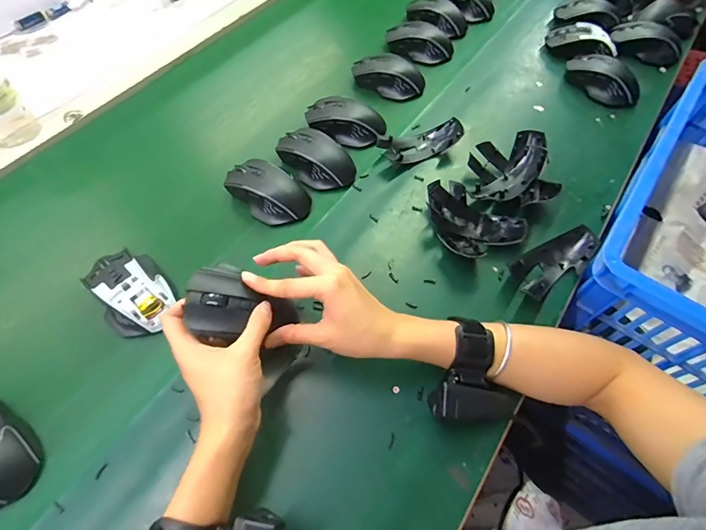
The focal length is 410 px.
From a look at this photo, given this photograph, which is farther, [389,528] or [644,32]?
[644,32]

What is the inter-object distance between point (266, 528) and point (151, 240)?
2.526 ft

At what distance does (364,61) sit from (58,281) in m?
0.700

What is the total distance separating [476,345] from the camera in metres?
0.368

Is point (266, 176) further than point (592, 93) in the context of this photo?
No

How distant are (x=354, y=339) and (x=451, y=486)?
160 mm

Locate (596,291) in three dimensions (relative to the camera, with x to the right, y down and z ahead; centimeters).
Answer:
(28.9, 3.1, 48.1)

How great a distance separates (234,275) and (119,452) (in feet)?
0.659

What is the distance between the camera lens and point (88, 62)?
687 mm

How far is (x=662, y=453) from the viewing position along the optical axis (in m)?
0.313

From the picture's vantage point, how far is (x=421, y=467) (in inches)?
14.73

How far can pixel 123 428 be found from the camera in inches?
15.42

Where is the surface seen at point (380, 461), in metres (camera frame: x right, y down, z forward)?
(0.026, 0.184, 0.379)

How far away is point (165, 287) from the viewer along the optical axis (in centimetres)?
44.6

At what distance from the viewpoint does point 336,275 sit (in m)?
0.358

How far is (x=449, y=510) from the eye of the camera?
1.174 feet

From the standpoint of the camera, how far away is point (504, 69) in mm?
682

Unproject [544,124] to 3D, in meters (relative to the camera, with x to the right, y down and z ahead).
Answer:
(0.294, -0.215, 0.619)

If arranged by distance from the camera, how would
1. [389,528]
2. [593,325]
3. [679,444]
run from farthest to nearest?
[593,325], [389,528], [679,444]

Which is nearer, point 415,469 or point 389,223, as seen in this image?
point 415,469

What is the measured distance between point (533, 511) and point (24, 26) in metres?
1.110

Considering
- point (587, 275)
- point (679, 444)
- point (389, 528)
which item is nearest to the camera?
point (679, 444)

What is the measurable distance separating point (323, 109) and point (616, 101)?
1.516 feet
